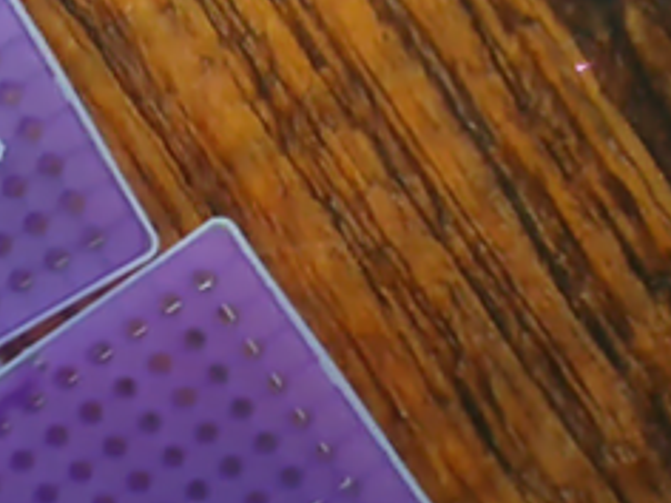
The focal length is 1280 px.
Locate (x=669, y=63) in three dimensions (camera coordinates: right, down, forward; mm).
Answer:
(80, -45, 325)

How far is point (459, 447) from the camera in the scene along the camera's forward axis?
0.32 m

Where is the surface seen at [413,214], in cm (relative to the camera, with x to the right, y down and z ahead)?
(1.9, -0.9, 31.8)

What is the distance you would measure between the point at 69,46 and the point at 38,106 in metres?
0.05

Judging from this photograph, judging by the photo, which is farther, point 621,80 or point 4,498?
point 621,80

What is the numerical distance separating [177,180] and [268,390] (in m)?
0.07

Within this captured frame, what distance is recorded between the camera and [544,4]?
1.057 ft

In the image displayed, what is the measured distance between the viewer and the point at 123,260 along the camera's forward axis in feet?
0.88

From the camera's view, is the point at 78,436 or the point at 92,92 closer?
the point at 78,436

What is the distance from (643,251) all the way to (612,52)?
0.160ft

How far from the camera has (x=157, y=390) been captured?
266 millimetres

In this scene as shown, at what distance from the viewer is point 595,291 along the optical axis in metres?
0.32

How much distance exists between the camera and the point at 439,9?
0.32 m

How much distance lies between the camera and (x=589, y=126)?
1.059 ft

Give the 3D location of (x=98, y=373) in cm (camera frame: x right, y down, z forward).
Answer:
(-5.0, 2.6, 26.5)

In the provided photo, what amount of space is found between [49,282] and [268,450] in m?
0.06

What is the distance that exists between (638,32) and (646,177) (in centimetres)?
3.5

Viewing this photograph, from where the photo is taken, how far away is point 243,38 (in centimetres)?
31.5

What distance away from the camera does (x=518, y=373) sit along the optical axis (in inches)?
12.62

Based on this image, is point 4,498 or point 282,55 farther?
point 282,55

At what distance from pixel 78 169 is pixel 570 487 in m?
0.14
